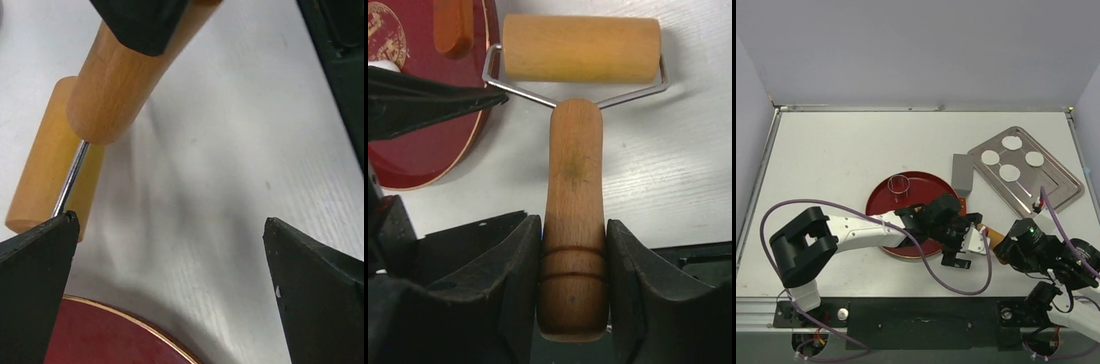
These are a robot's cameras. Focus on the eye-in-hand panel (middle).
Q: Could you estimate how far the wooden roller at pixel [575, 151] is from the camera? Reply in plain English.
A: About 15.4 cm.
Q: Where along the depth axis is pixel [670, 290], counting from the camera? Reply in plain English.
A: Depth: 6.6 cm.
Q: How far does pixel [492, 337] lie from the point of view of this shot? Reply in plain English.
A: Looks like 6.7 cm.
